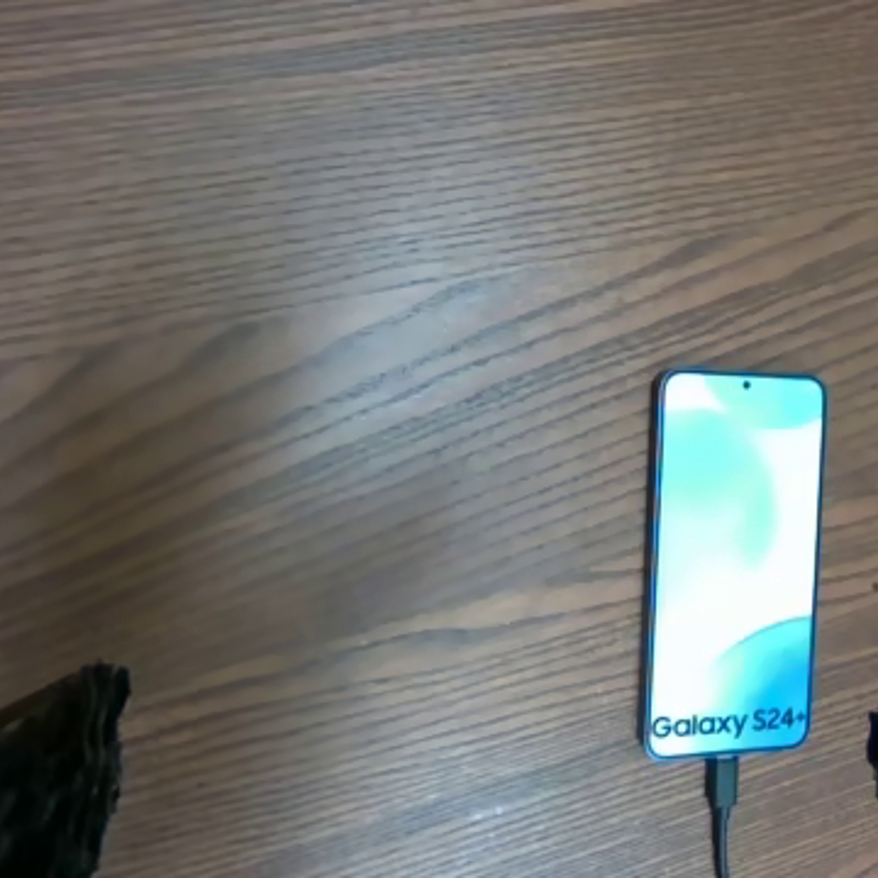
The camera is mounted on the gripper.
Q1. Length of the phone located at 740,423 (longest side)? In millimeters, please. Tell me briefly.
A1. around 157 millimeters

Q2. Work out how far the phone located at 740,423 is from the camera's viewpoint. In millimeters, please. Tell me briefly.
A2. The depth is 321 millimeters.

